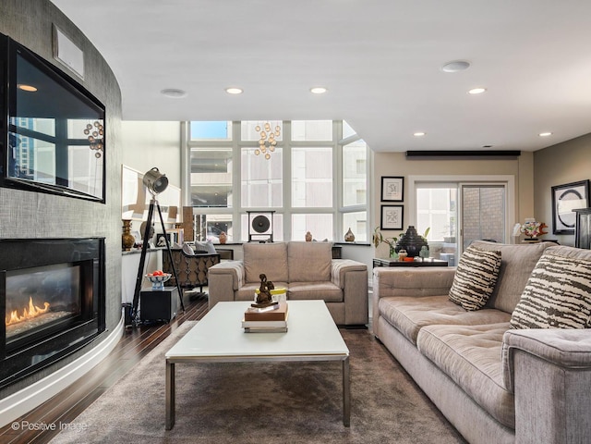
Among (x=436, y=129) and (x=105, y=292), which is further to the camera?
(x=436, y=129)

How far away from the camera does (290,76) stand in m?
3.39

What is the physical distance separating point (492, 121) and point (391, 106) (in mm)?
1490

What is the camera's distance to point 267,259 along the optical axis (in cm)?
461

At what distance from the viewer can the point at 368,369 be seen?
9.13 ft

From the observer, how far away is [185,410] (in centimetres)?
216

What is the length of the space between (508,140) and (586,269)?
4786mm

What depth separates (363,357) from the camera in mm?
3055

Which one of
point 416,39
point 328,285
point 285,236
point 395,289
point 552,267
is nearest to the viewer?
point 552,267

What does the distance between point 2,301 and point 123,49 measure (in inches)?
74.0

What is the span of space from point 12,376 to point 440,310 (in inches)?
101

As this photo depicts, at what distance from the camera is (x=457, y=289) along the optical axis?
2896mm

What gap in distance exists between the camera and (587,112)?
4.49m

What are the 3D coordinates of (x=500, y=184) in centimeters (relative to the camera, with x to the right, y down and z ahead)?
(349, -64, 685)

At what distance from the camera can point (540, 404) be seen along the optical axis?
1.26 metres

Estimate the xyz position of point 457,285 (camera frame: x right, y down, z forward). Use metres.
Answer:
(1.18, 0.46, 2.93)

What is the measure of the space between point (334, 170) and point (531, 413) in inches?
290

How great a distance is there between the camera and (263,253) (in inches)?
182

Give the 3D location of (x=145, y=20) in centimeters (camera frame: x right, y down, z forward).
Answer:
(-93, -125, 250)

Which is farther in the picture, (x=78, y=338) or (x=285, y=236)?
(x=285, y=236)

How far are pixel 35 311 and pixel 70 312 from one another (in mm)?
414

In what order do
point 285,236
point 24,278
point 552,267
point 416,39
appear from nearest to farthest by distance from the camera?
point 552,267
point 24,278
point 416,39
point 285,236

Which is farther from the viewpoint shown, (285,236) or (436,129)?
(285,236)
